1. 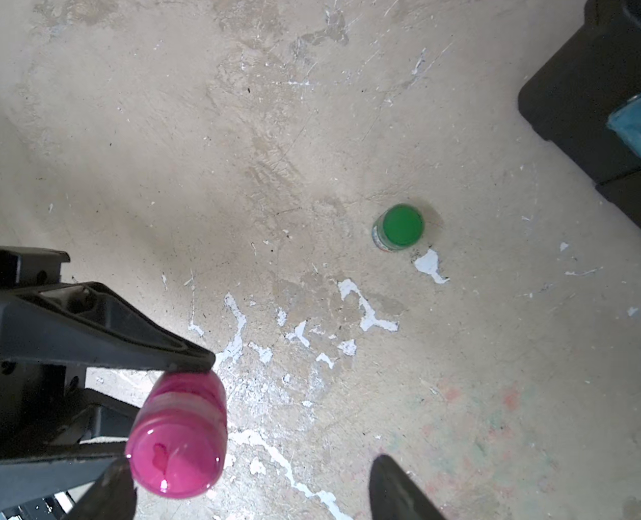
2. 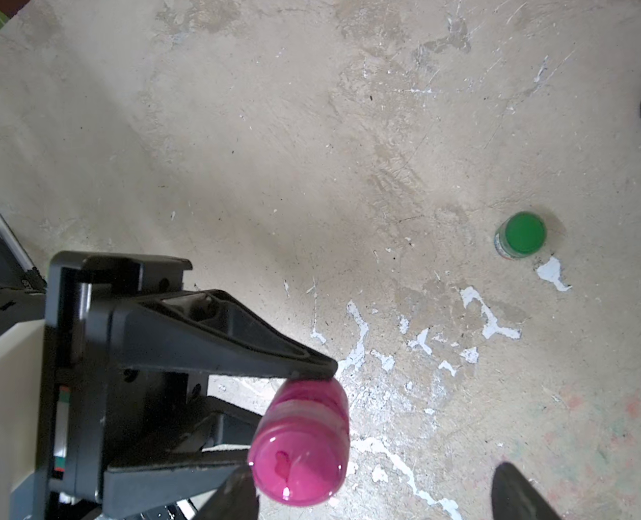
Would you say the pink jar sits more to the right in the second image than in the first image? Yes
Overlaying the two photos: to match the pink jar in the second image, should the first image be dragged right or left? Right
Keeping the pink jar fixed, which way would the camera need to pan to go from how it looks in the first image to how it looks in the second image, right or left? Left
